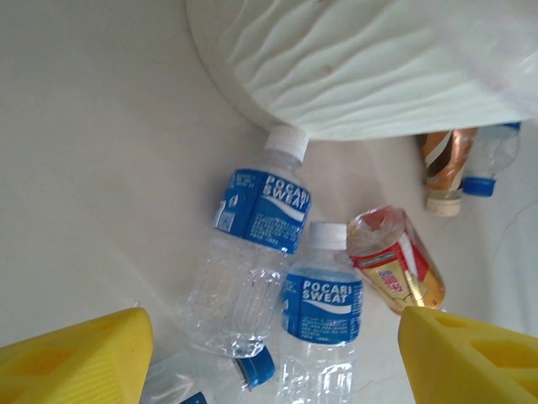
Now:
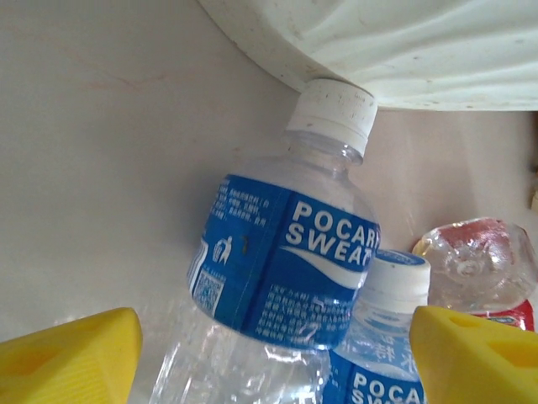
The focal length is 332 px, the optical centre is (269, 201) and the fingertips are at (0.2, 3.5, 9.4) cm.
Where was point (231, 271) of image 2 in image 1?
[238, 209]
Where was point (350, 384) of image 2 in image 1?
[301, 287]
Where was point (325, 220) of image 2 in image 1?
[280, 183]
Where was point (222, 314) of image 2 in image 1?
[233, 229]
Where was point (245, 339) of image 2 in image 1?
[244, 241]
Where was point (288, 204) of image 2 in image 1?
[264, 177]
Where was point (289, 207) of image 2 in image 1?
[264, 178]
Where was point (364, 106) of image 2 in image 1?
[300, 137]
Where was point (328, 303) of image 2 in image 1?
[284, 224]
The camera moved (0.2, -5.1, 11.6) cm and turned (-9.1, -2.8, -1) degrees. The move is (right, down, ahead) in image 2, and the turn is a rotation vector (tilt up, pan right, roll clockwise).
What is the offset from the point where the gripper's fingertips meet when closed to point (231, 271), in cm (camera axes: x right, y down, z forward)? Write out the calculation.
In image 1: (238, 209)
Lens distortion: small
Corrected for the turn = (238, 209) rotated by (9.1, 2.8, 1) degrees = (254, 156)
Shift in y = 156 - 271 = -115 px
Pixels from centre = 156 - 201 = -45 px
Depth = (focal length × move down - pixels from centre × move ahead) / shift = (332 × (-5.1) - (-45) × 11.6) / (-115) = (-1693.2 - (-522)) / (-115) = -1171.2 / (-115) = 10.2 cm
Right of the camera = (x - centre x) × depth / focal length = (231 - 269) × 10.2 / 332 = -1.2 cm
Down from the camera = (y - centre y) × depth / focal length = (271 - 201) × 10.2 / 332 = 2.2 cm
Offset = (right, down, depth) - fingertips = (-1.2, 2.2, 10.2) - (0.2, 3.5, 9.4) = (-1.4, -1.3, 0.8) cm
Would closing now pinch that exact spot? maybe
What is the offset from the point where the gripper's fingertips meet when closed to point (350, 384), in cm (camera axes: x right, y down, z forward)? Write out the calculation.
In image 1: (301, 287)
Lens distortion: small
Corrected for the turn = (301, 287) rotated by (9.1, 2.8, 1) degrees = (315, 234)
Shift in y = 234 - 384 = -150 px
Pixels from centre = 234 - 201 = 33 px
Depth = (focal length × move down - pixels from centre × move ahead) / shift = (332 × (-5.1) - 33 × 11.6) / (-150) = (-1693.2 - 382.8) / (-150) = -2076 / (-150) = 13.8 cm
Right of the camera = (x - centre x) × depth / focal length = (350 - 269) × 13.8 / 332 = 3.4 cm
Down from the camera = (y - centre y) × depth / focal length = (384 - 201) × 13.8 / 332 = 7.6 cm
Offset = (right, down, depth) - fingertips = (3.4, 7.6, 13.8) - (0.2, 3.5, 9.4) = (3.2, 4.1, 4.4) cm
Would closing now pinch that exact spot? no
